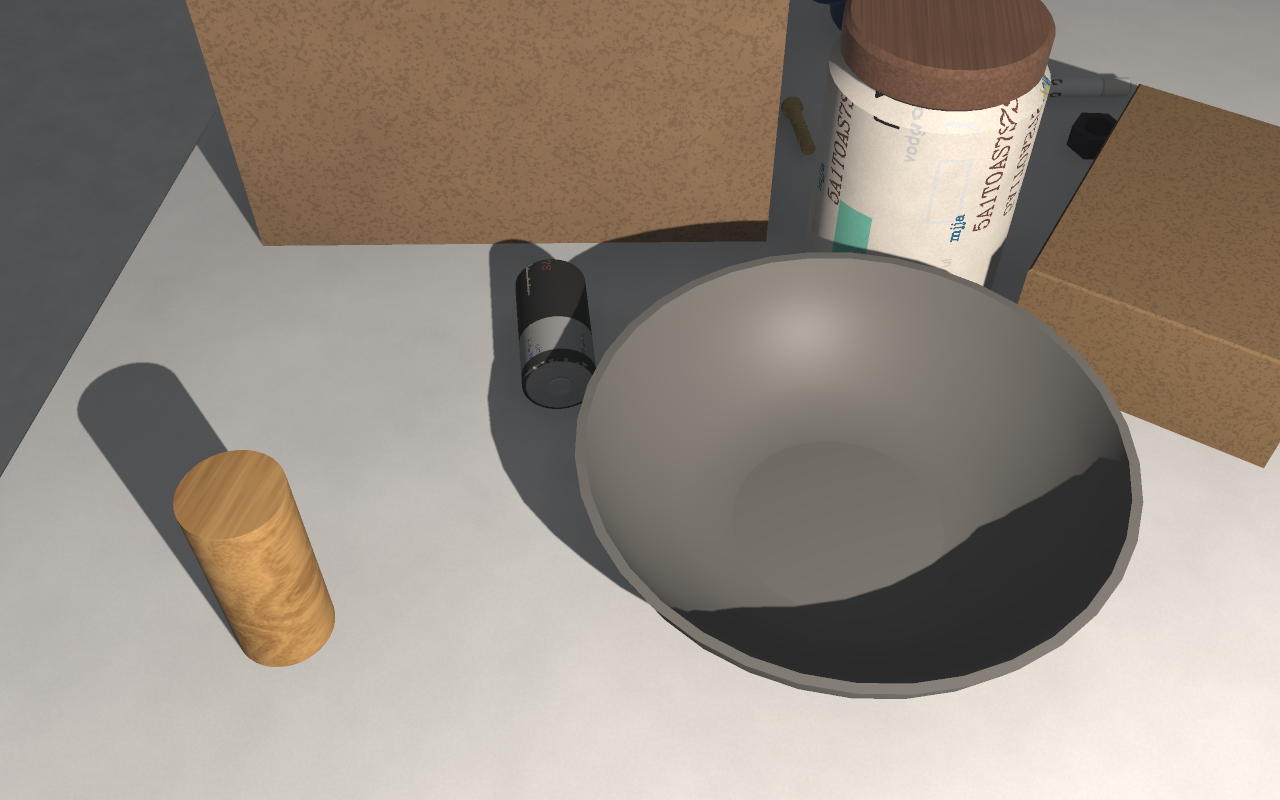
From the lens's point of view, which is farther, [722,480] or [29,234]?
[29,234]

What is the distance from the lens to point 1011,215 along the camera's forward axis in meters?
0.43

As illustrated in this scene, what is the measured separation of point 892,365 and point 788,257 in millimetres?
52

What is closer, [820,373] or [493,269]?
[820,373]

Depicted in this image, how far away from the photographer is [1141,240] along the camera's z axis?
1.373ft

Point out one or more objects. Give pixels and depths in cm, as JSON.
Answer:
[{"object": "nut", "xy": [1090, 134], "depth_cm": 51.6}, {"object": "cylinder", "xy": [256, 556], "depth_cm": 32.4}]

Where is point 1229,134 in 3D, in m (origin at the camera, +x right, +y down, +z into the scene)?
(0.219, -0.099, 0.457)

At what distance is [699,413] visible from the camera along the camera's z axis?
1.349ft

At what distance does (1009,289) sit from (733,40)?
0.14m

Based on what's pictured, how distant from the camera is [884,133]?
392 millimetres

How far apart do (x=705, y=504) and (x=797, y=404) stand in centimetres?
5.2

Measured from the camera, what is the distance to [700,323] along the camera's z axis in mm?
411

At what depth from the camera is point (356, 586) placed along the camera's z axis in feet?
1.26

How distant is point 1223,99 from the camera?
54.9cm

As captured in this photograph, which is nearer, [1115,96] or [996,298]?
[996,298]

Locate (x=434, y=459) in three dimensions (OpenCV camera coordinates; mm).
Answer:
(-70, 20, 417)

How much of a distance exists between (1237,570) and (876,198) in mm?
165

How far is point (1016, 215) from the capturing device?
498 millimetres
